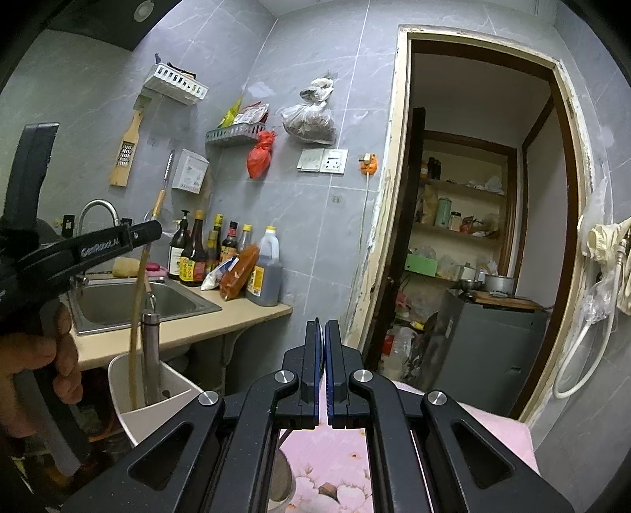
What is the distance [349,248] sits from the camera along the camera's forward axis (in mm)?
731

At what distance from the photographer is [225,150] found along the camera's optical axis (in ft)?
3.192

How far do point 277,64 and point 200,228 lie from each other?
2.875 ft

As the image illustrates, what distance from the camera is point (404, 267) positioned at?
1621 mm

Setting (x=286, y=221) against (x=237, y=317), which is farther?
(x=286, y=221)

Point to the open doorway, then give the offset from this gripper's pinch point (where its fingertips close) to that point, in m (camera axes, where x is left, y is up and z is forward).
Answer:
(473, 237), offset (-1.241, 0.263, 1.498)

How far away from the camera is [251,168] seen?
0.804 meters

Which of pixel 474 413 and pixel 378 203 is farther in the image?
pixel 378 203

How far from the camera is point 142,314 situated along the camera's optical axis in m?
0.162

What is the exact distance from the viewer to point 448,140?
1.619 m

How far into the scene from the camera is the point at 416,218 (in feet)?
5.982

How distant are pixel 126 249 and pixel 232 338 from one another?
2.412ft

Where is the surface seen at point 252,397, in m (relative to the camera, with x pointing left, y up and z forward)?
(0.020, -0.041, 0.065)

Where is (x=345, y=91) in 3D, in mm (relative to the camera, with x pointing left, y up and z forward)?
(-104, 638, 716)

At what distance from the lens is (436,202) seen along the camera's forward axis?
177.3 cm

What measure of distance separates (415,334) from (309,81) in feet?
5.380

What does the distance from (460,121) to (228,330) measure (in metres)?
2.200
